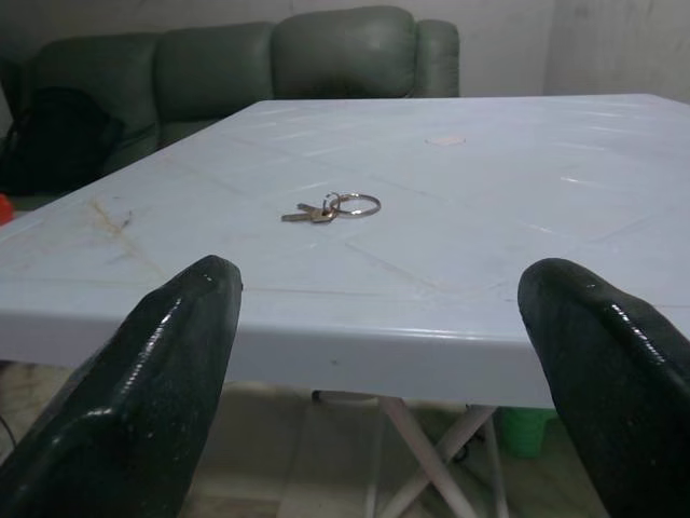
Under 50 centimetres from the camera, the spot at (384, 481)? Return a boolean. False
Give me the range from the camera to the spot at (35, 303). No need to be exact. Roughly 25 centimetres
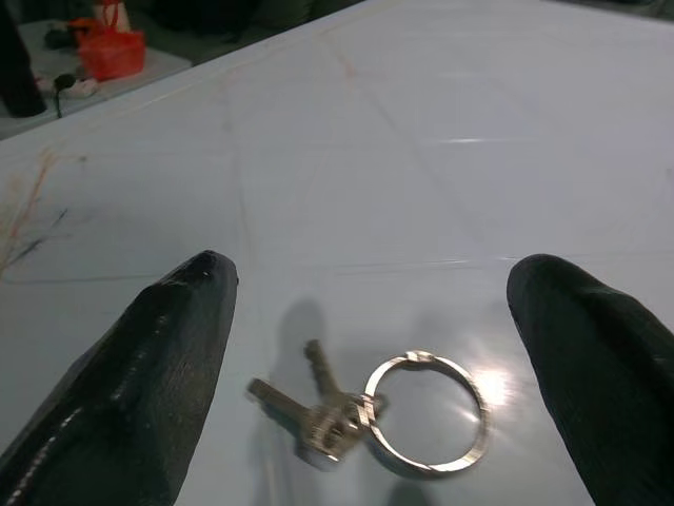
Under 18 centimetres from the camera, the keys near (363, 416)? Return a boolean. True
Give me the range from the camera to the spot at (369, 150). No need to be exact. Roughly 26 centimetres
